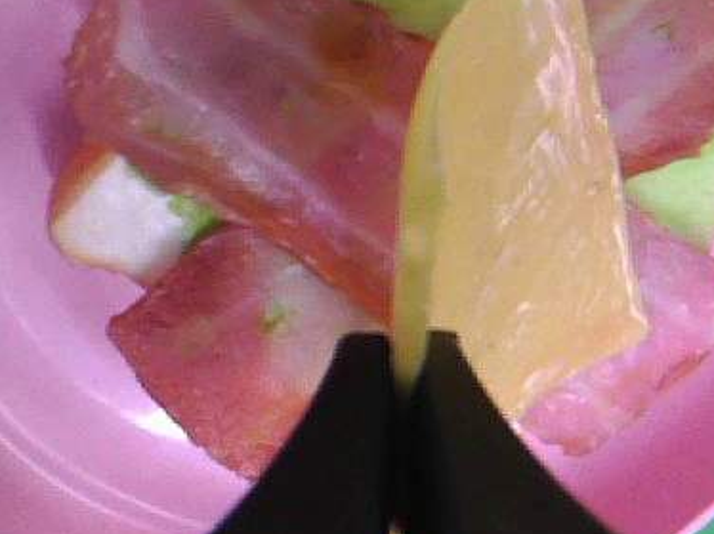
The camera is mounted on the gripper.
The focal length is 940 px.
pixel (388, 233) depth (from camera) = 0.164 meters
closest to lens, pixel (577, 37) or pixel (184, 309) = pixel (577, 37)
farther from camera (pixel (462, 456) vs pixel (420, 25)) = pixel (420, 25)
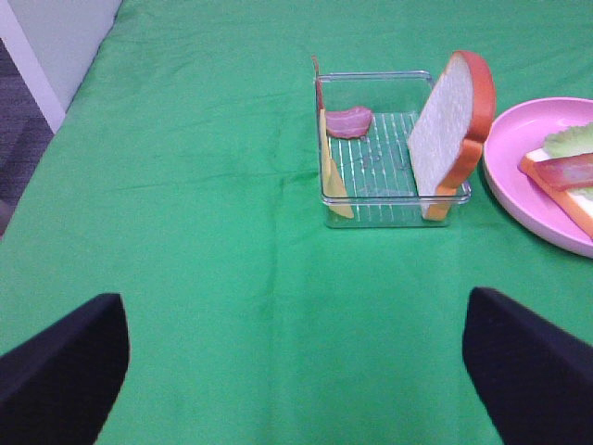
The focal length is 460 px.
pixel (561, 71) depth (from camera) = 0.601 meters
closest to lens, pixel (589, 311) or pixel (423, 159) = pixel (589, 311)
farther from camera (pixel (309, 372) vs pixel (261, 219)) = pixel (261, 219)
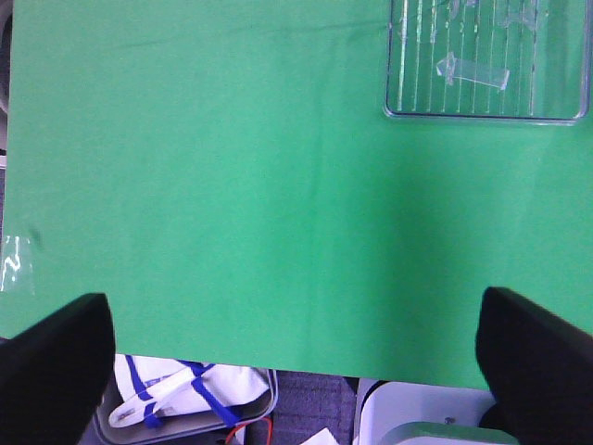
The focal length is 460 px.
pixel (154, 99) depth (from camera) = 0.385 meters
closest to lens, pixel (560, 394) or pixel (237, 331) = pixel (560, 394)
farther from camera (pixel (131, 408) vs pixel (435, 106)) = pixel (131, 408)
